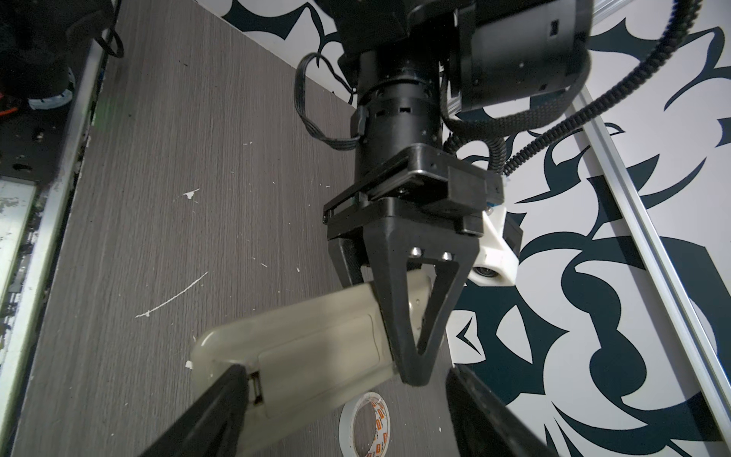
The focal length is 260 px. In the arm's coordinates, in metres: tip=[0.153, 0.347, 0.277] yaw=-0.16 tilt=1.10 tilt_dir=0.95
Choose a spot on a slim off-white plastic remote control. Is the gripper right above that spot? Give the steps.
Slim off-white plastic remote control: at (309, 347)
Where the gripper would land: (311, 376)
Gap right in the image ≈ -0.003 m
Gap up in the image ≈ 0.011 m
Image right, in the arm's axes = (cos(yaw), sin(yaw)) = (cos(-0.16), sin(-0.16)) = (0.987, -0.159)
Image up, in the arm's axes = (-sin(yaw), cos(yaw)) = (0.159, 0.987)
Move = gap right × image right + gap up × image up = -0.003 × (0.987, -0.159) + 0.011 × (0.159, 0.987) = (-0.001, 0.011) m
Target = tip + move = (0.153, 0.347) + (-0.001, 0.011) = (0.152, 0.358) m
Length of the move = √((-0.001)² + 0.011²) = 0.011 m
Lined up (within 0.02 m)? 0.011 < 0.02, so yes
